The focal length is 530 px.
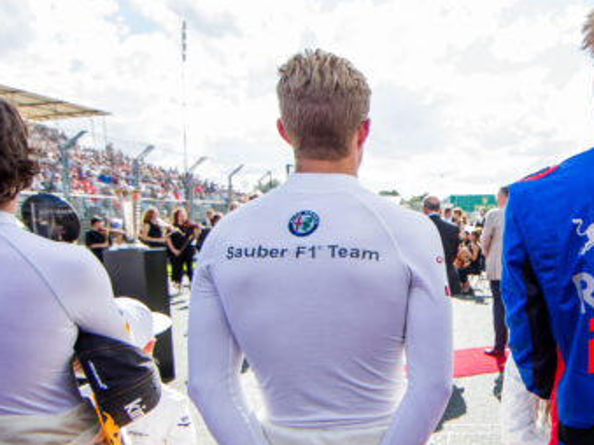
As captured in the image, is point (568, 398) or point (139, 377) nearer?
point (568, 398)

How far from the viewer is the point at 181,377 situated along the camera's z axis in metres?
5.47

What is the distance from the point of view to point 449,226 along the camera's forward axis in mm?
6521

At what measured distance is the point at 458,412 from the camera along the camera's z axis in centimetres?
429

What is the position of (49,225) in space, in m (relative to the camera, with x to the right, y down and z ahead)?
(-1.25, 0.01, 2.74)

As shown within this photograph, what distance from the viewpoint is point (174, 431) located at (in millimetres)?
2267

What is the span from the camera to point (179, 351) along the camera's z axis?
6.69m

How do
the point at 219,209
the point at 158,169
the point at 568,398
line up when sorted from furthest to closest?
the point at 158,169 > the point at 219,209 > the point at 568,398

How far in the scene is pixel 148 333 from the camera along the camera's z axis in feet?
7.67

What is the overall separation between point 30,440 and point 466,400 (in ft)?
13.3

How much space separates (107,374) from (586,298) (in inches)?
43.2

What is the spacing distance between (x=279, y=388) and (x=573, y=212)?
29.7 inches

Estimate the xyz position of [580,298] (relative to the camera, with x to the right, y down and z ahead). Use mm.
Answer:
(588, 156, 1082)

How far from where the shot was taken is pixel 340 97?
1.23 meters

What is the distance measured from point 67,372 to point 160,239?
9133 millimetres

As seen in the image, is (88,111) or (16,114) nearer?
(16,114)

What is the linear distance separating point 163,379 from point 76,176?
1650cm

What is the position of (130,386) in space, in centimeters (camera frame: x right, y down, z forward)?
(-41, 40, 136)

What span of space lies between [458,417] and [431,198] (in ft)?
11.1

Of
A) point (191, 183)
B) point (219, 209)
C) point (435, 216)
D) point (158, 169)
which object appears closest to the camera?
point (435, 216)

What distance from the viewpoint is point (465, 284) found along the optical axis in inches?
451

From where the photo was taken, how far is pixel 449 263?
7.47 meters

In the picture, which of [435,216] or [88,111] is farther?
[88,111]
